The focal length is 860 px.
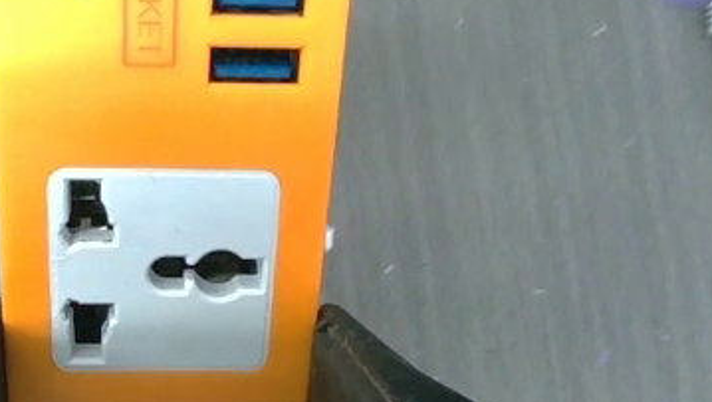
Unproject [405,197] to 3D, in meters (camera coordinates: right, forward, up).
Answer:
(0.017, 0.338, 0.001)

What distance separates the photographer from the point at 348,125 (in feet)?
1.104

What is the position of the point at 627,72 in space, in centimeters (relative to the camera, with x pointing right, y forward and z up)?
(10.0, 35.4, 4.9)

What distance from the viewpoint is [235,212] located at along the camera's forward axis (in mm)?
124

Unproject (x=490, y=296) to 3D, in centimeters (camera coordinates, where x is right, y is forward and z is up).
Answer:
(4.8, 34.0, -3.6)

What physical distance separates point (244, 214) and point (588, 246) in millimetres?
244

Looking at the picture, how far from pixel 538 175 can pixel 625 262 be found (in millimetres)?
46

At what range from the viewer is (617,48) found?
1.161 feet

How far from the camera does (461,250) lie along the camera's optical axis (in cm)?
33.9

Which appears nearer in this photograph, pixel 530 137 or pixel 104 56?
pixel 104 56

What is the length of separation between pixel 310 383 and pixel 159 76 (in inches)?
2.15

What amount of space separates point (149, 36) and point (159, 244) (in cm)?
3.0

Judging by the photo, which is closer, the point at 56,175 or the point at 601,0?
the point at 56,175

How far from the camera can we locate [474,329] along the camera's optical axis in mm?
338

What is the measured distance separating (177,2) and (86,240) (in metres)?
0.037

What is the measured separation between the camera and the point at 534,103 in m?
0.348

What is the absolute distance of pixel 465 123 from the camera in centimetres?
34.3

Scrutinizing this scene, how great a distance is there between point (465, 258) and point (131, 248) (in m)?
0.229

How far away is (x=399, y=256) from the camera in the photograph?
0.336m

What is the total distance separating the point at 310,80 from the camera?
0.395 feet

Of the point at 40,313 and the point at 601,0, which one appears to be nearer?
the point at 40,313
